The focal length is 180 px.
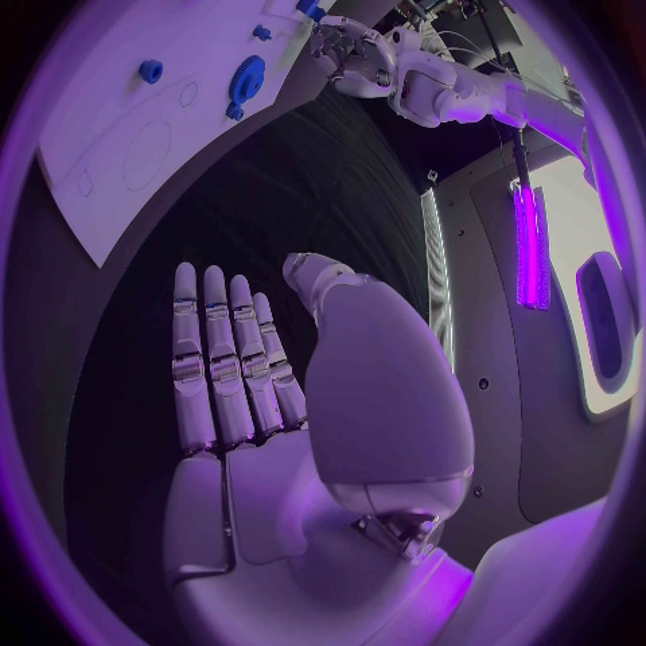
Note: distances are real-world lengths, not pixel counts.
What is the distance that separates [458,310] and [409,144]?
2.020 meters

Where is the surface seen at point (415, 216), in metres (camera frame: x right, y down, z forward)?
(1.265, -1.116, 2.009)

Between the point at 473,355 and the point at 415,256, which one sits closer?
the point at 473,355

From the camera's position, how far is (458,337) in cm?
145.1

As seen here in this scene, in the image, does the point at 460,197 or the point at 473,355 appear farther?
the point at 460,197

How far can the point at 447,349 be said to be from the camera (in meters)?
1.495

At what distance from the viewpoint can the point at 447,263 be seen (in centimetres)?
179.5

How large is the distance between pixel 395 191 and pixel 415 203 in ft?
2.550

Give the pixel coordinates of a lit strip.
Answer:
(526, 246)

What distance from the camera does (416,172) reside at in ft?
7.406

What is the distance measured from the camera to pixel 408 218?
1.796 m

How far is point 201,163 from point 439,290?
2.244m

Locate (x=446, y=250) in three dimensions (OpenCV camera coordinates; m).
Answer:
(1.592, -0.715, 1.856)

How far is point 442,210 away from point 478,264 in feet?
3.371

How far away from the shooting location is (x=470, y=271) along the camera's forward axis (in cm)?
150.6

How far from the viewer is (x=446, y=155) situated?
1.876m

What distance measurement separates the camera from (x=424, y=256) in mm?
2023

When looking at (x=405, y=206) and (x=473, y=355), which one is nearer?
(x=473, y=355)
